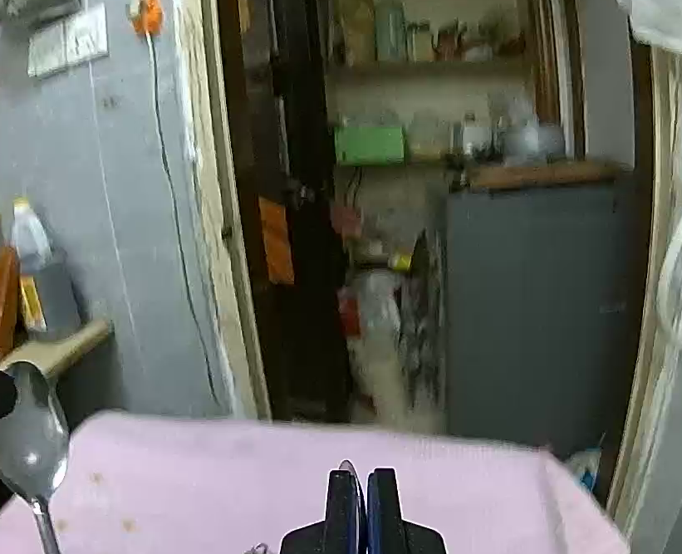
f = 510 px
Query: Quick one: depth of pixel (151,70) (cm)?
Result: 70.8 centimetres.
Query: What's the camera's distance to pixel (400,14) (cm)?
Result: 179.3 centimetres.
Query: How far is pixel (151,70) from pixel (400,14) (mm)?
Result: 1389 millimetres.
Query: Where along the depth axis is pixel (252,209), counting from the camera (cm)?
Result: 87.1 centimetres.
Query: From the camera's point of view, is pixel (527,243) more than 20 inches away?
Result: Yes.
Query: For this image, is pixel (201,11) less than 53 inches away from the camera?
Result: Yes.
